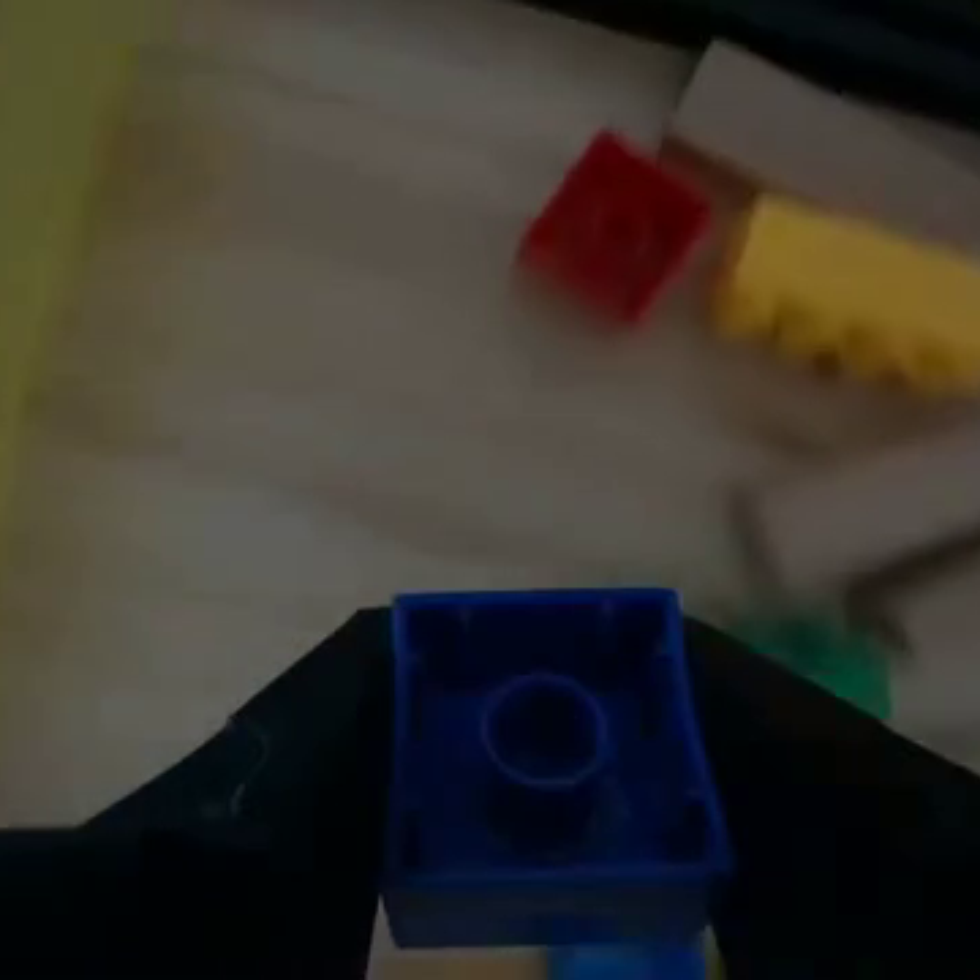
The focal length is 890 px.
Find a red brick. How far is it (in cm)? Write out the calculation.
Pixel: (611, 224)
Edges: (569, 297), (664, 164)
Apparent size = sqrt((664 - 569)**2 + (297 - 164)**2) = 163 px
True size ~ 3.5 cm
Depth = focal length * true size / apparent size = 890 * 3.5 / 163 = 19.1 cm
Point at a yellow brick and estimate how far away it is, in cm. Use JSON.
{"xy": [880, 295], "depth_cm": 18.4}
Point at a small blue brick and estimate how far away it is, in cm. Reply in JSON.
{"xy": [545, 749], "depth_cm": 9.1}
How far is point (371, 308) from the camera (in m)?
0.22
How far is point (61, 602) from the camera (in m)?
0.22
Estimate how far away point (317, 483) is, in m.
0.22
